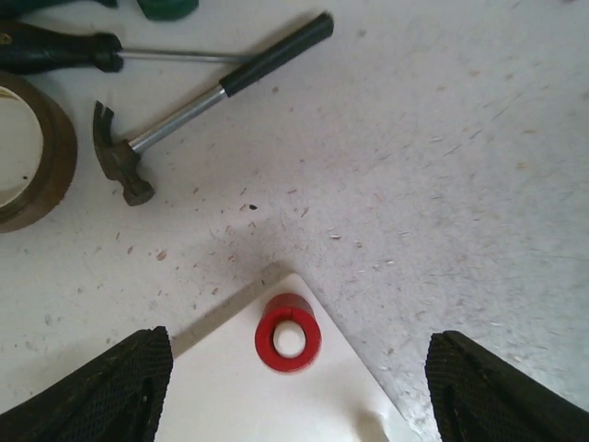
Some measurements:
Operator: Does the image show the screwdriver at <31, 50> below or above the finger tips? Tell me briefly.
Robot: The screwdriver at <31, 50> appears above the finger tips in the image.
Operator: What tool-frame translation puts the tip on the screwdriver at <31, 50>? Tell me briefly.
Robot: 16.2 centimetres to the left, 7.4 centimetres up and 16.1 centimetres forward in the hand's frame.
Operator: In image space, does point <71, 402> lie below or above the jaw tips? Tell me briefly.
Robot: Point <71, 402> appears below the jaw tips in the 2D image.
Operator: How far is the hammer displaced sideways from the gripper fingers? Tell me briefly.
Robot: My estimate is 11.0 centimetres to the left.
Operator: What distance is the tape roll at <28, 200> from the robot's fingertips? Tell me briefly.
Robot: 20.0 centimetres in a straight line.
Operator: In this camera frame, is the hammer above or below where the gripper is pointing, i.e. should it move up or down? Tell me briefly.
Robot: That's a move up.
